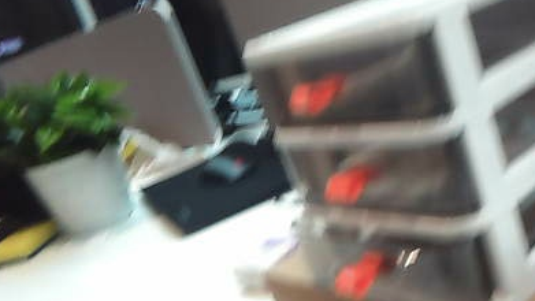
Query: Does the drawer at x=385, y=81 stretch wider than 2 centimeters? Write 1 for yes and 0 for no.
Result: 1
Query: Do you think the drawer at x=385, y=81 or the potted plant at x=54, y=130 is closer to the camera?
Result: drawer
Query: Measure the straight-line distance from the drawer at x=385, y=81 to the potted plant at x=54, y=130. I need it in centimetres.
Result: 87.0
